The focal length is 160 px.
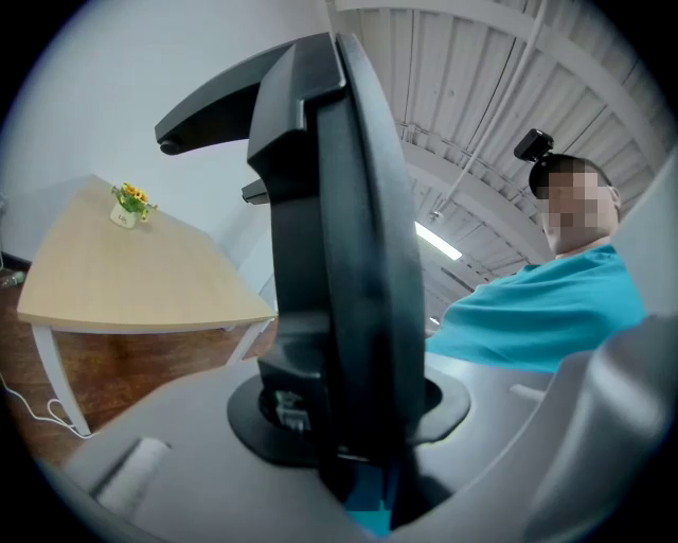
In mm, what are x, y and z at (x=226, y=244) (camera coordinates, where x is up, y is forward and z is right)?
(226, 1278, -1026)

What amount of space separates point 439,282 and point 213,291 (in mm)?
4700

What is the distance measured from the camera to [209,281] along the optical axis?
1.958 ft

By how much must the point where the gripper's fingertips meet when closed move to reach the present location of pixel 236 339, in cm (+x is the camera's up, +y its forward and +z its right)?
(-59.6, 114.9, -94.6)

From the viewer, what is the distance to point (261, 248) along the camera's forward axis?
1.373 m

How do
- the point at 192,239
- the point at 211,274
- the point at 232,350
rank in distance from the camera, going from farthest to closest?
1. the point at 232,350
2. the point at 192,239
3. the point at 211,274

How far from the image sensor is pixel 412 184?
204.3 centimetres

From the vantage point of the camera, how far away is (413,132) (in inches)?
51.42

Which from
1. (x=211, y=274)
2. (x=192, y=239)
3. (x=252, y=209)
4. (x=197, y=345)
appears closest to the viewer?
(x=211, y=274)

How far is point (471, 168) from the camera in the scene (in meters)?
1.214

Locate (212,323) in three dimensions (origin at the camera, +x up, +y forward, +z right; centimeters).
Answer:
(-17.8, 42.7, -41.1)

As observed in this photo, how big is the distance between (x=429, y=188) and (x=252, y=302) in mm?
2404

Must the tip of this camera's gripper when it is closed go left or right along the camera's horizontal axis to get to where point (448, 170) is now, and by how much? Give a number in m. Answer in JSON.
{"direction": "right", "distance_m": 1.124}

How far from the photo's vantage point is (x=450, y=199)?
1.792m

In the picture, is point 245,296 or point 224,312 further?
point 245,296

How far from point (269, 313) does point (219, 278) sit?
308mm

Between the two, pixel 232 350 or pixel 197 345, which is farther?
pixel 232 350

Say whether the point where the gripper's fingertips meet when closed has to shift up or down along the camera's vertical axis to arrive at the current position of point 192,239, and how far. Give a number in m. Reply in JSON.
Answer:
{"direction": "up", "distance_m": 0.236}

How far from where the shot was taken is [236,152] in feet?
2.829

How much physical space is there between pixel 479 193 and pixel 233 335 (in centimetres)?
274.6

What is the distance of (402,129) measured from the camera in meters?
1.360

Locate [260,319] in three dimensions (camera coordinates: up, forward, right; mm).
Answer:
(-231, 672, -360)

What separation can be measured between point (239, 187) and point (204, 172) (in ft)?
1.027

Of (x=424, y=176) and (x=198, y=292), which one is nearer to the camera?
(x=198, y=292)

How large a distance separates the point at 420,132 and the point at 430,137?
0.122 m

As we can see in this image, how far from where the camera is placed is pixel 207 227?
1.030m

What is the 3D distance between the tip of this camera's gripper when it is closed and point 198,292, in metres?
0.650
